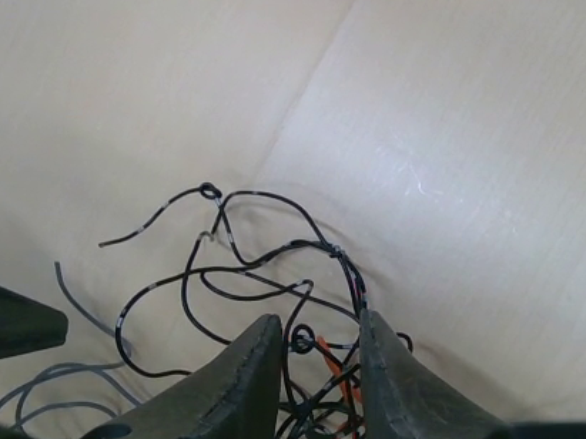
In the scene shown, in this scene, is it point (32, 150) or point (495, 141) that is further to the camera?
point (32, 150)

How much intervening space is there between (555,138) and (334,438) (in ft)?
0.388

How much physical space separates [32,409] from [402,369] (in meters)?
0.204

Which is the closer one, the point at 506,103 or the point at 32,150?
the point at 506,103

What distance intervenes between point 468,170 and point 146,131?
13.4 centimetres

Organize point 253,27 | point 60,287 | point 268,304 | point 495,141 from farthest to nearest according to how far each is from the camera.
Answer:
point 60,287
point 253,27
point 268,304
point 495,141

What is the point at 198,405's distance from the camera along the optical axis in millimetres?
86

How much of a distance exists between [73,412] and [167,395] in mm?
166

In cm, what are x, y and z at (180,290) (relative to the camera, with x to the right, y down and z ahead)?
(-4.3, 2.7, 22.1)

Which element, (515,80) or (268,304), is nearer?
(515,80)

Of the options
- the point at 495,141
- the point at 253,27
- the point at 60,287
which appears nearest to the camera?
the point at 495,141

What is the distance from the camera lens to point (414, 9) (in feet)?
0.645

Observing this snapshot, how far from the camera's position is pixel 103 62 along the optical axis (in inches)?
10.18

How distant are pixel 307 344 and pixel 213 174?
76 millimetres

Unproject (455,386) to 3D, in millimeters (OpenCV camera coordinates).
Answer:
(51, 52, 169)

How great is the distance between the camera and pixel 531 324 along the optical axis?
0.162m

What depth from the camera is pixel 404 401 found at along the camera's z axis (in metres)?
0.084

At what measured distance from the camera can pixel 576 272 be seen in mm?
159

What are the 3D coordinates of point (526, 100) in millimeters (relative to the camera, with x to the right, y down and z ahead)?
(74, -38, 174)

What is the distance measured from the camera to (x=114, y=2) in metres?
0.261

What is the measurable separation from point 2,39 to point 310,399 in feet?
0.768

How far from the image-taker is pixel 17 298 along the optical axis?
187 millimetres

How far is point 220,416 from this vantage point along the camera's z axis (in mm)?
81
